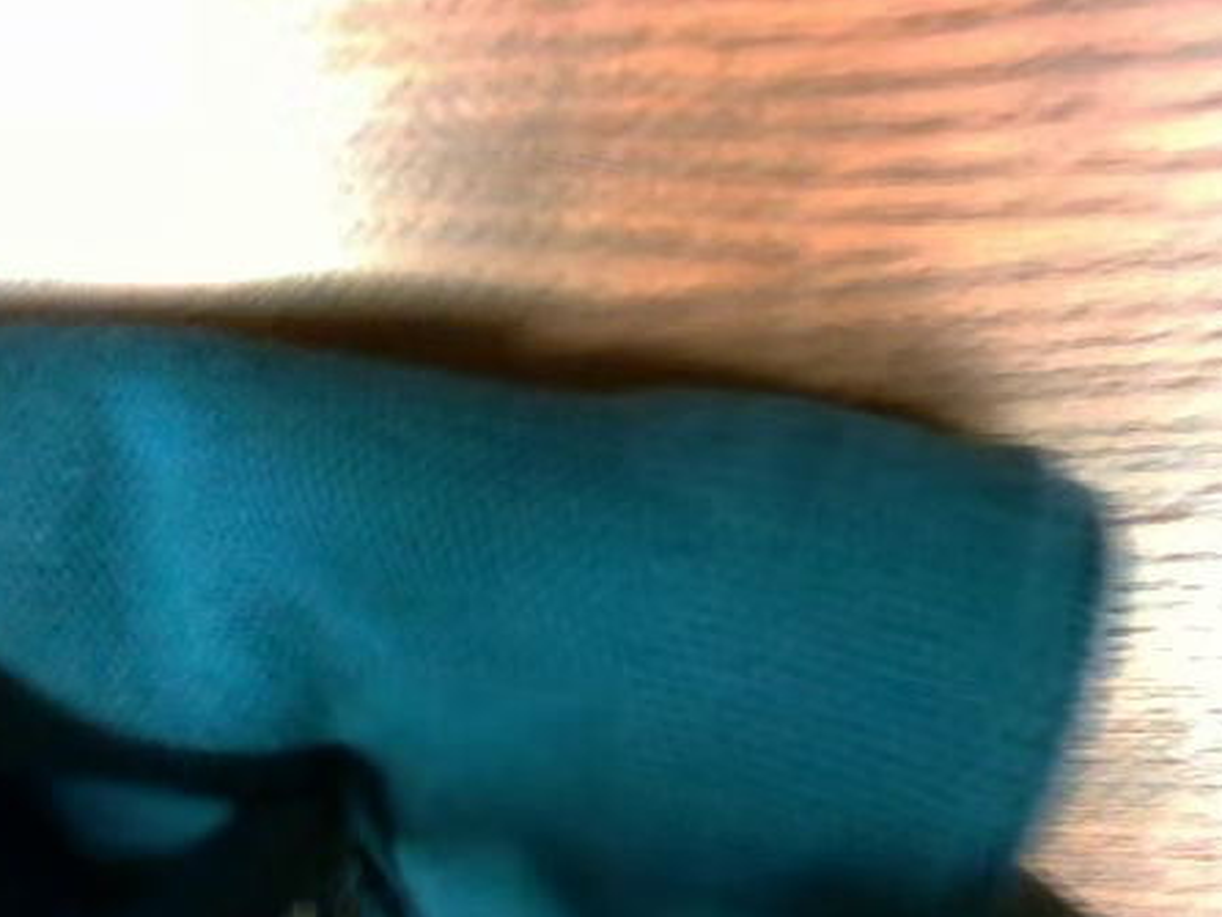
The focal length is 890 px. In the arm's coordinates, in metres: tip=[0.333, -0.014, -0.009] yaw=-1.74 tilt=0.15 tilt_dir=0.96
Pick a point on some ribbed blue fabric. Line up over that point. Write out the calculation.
Ribbed blue fabric: pixel (674, 621)
Spot straight below the gripper: (612, 793)
Error right in the picture ≈ 0.007 m
Error up in the picture ≈ 0.029 m
Picture right, in the arm's axes = (cos(yaw), sin(yaw)) = (cos(-1.74), sin(-1.74)) = (-0.168, -0.986)
Picture up, in the arm's axes = (-sin(yaw), cos(yaw)) = (0.986, -0.168)
Move = error right × picture right + error up × picture up = 0.007 × (-0.168, -0.986) + 0.029 × (0.986, -0.168) = (0.027, -0.012) m
New position = tip + move = (0.333, -0.014) + (0.027, -0.012) = (0.360, -0.026) m
Distance to move = √(0.027² + (-0.012)²) = 0.030 m
Lined up already (within 0.02 m)? 0.030 ≥ 0.02, so no
